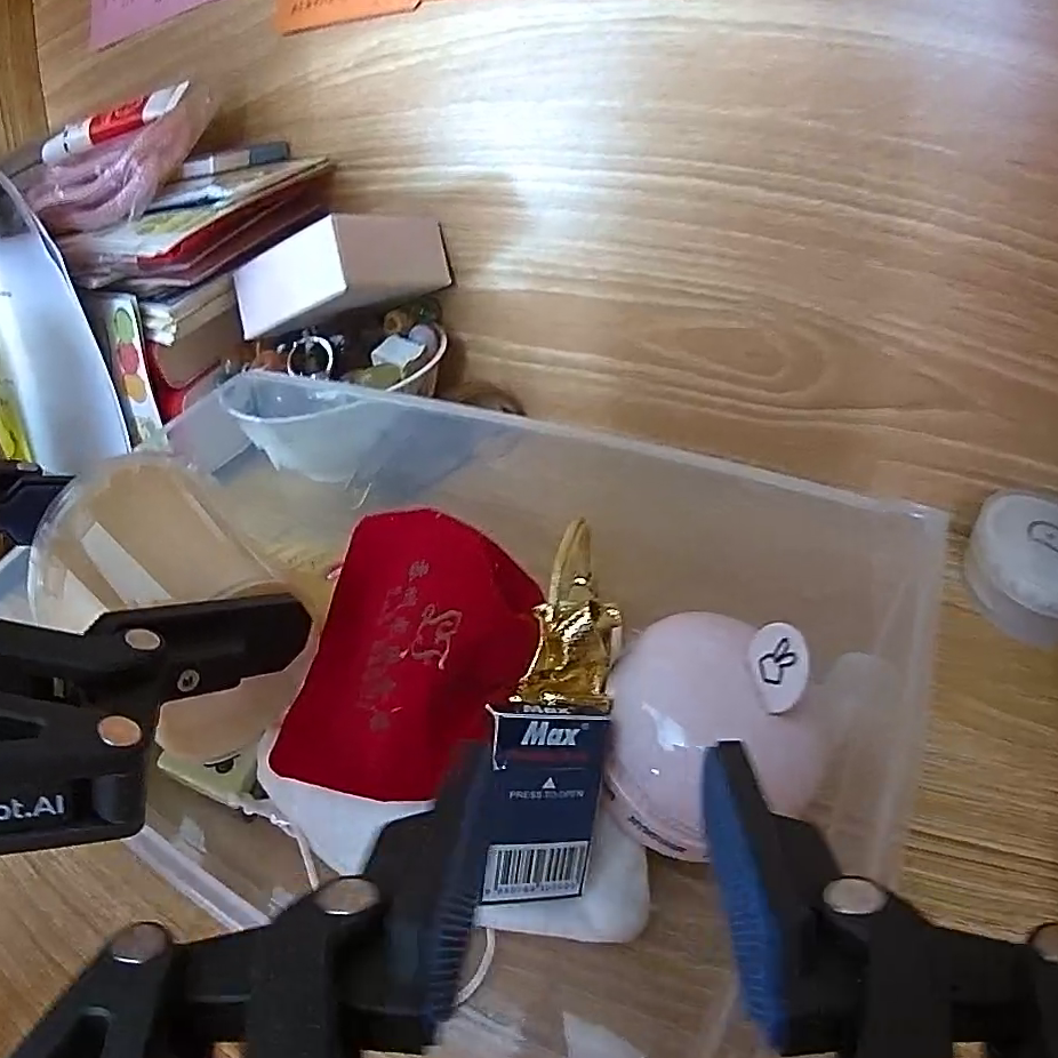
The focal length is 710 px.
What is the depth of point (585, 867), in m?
0.155
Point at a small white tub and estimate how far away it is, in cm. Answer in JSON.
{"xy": [1034, 563], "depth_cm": 23.2}
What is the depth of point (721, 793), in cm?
10.5
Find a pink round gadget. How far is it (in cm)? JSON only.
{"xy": [697, 699], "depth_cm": 15.7}
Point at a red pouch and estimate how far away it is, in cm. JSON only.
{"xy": [400, 678], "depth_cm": 15.5}
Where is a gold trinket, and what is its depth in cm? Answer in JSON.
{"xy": [570, 632], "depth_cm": 16.1}
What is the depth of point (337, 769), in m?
0.151
